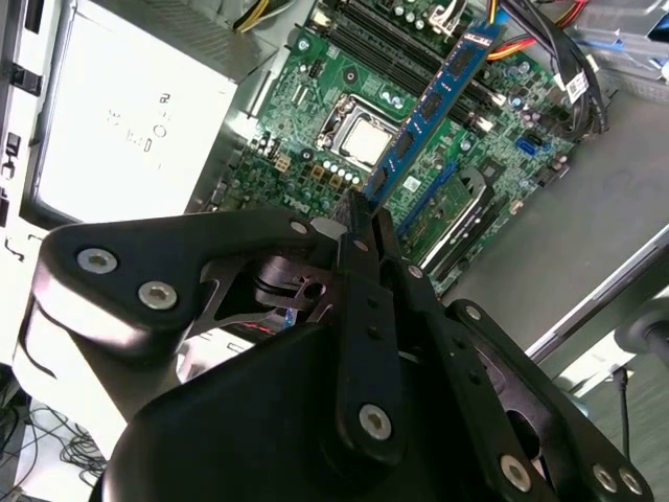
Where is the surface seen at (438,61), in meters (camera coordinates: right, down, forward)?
(0.080, -0.143, 0.313)

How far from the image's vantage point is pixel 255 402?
66mm

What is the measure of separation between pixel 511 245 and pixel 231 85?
0.927 ft

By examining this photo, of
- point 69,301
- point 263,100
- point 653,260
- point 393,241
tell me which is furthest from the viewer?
point 263,100

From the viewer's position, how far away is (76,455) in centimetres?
181.1

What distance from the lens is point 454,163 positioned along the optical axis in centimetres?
35.1

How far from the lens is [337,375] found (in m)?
0.07

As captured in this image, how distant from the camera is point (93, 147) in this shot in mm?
215

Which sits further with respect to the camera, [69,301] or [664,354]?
[664,354]

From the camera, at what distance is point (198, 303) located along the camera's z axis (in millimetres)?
77

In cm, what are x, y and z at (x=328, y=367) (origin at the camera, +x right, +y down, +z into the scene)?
(-0.1, 2.2, 7.6)

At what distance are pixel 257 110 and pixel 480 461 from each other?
327mm

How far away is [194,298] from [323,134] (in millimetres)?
292

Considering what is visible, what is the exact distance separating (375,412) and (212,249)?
0.05m

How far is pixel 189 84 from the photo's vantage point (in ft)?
0.65

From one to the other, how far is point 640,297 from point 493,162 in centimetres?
16.2

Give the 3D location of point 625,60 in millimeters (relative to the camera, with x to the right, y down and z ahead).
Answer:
(173, -111, 242)

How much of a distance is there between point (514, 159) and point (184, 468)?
0.37 m

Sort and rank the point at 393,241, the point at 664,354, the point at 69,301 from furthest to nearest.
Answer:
the point at 664,354 > the point at 393,241 > the point at 69,301

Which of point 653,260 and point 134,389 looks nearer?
point 134,389

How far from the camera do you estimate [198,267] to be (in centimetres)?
8.2

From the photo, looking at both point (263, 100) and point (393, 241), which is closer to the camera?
point (393, 241)

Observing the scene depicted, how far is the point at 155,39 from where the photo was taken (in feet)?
0.61
